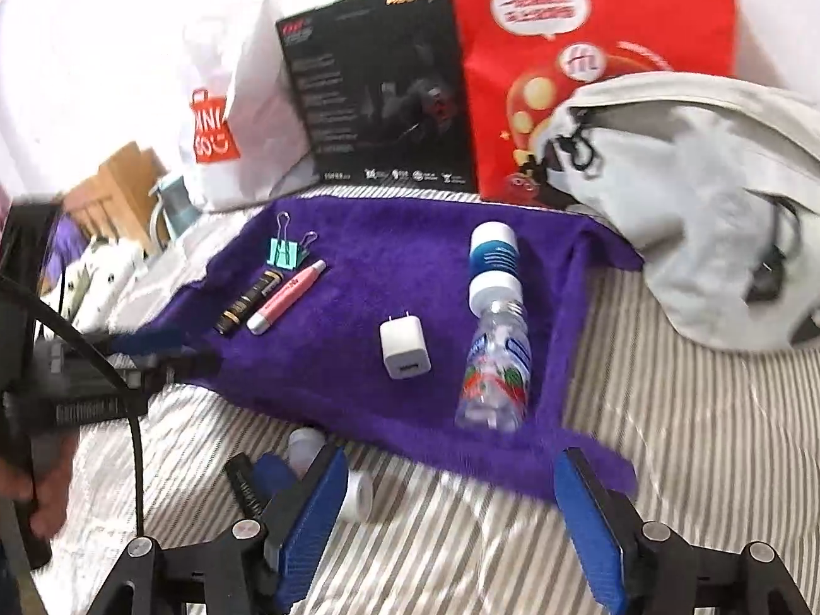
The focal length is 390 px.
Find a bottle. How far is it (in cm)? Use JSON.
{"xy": [497, 374], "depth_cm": 20.1}
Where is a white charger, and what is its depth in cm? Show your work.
Pixel: (403, 343)
Opposite edges: (396, 318), (410, 377)
Span in the image = sqrt((410 - 396)^2 + (377 - 318)^2) = 61 px
Real span: about 3.9 cm
Depth = focal length * real span / span in the image = 390 * 3.9 / 61 = 24.9 cm
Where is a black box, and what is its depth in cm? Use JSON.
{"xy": [374, 64], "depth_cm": 29.9}
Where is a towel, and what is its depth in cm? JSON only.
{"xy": [396, 258], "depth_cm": 32.8}
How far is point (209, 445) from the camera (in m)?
0.241
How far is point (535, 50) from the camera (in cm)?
23.0
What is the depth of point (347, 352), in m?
0.271
